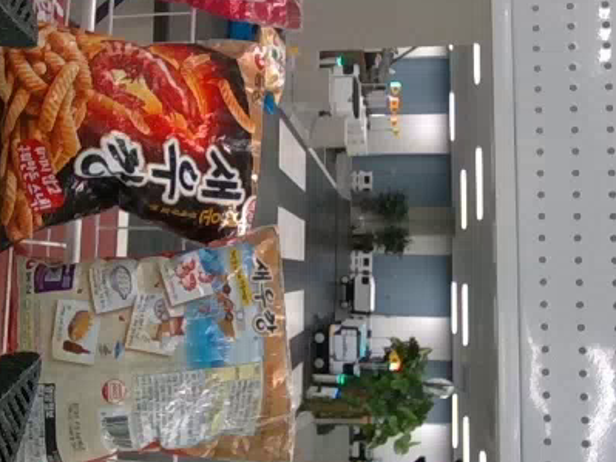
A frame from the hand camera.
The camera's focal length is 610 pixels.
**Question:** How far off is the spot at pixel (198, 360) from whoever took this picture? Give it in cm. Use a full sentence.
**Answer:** The range from the camera to the spot at pixel (198, 360) is 40.6 centimetres.

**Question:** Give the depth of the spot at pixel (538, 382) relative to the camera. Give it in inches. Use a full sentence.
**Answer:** Along the camera's viewing axis, the spot at pixel (538, 382) is 17.5 inches out.

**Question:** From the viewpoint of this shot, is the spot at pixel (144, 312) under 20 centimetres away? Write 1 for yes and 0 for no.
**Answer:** 0

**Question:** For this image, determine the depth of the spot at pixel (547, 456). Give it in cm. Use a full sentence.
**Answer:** Measured from the camera, the spot at pixel (547, 456) is 44.1 centimetres away.

